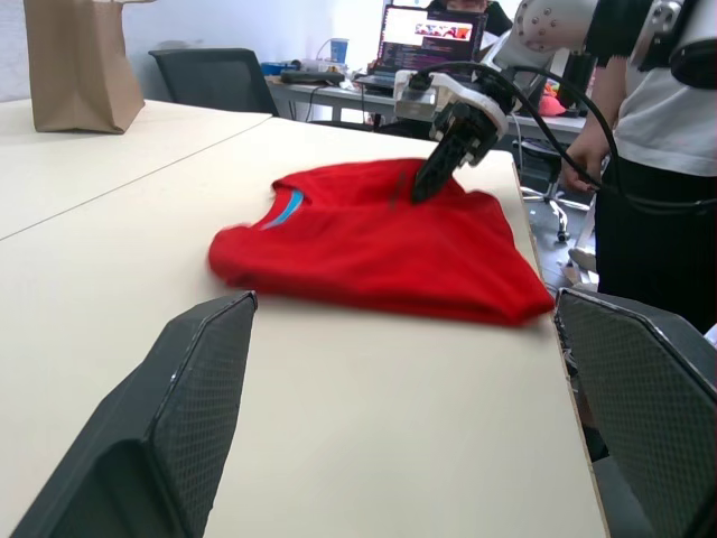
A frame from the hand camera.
What is the range offset of the person located at (672, 168) behind the spot at pixel (608, 325)? -> ~23.4 inches.
Guess how far the spot at pixel (403, 332) is from the lens. -> ~10.1 inches.
How much distance lies between the spot at pixel (469, 204) and the person located at (672, 168), point to point? -> ~18.6 inches.
Is the spot at pixel (163, 335) less than 1 inch from the camera? Return a boolean. -> False
Looking at this photo, is the spot at pixel (469, 204) or the spot at pixel (374, 286) farther from where the picture was taken? -> The spot at pixel (469, 204).
Please report the distance between the lens and the spot at pixel (689, 395). -> ~2.4 inches.
Camera-to-spot at pixel (671, 370) range? -> ~2.5 inches.
